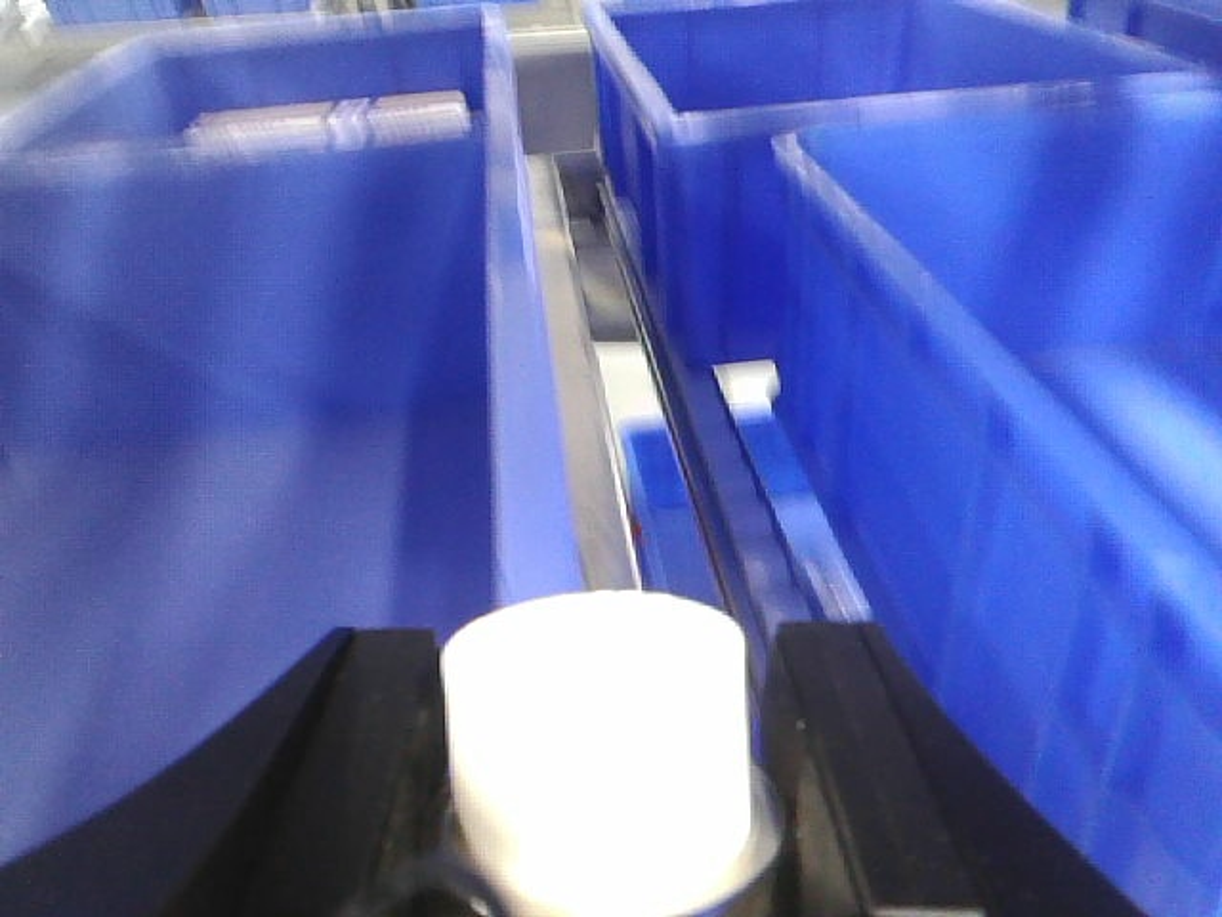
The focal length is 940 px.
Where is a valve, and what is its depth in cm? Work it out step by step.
Position in the image: (596, 736)
Opposite edges: (451, 768), (749, 744)
Size in the image = √((749 − 451)² + (768 − 744)²) = 299 px
Physical size ≈ 3.0 cm
Depth = focal length × physical size / size in the image = 940 × 3.0 / 299 = 9.4 cm
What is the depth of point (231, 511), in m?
0.518
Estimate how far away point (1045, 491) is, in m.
0.277
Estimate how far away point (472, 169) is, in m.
0.519
